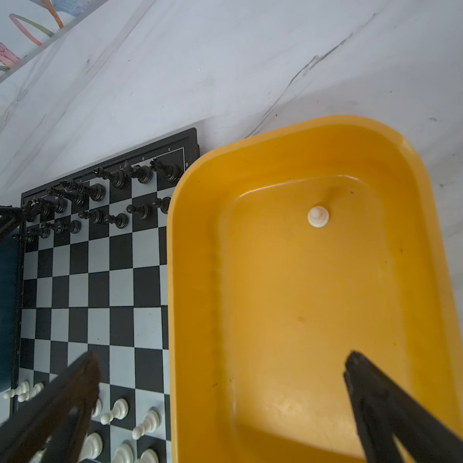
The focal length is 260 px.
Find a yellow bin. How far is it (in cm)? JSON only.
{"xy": [287, 293], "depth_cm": 21.0}
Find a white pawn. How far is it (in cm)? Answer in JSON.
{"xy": [117, 413], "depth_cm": 24.5}
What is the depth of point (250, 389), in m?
0.214
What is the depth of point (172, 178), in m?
0.255
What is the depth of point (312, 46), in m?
0.230
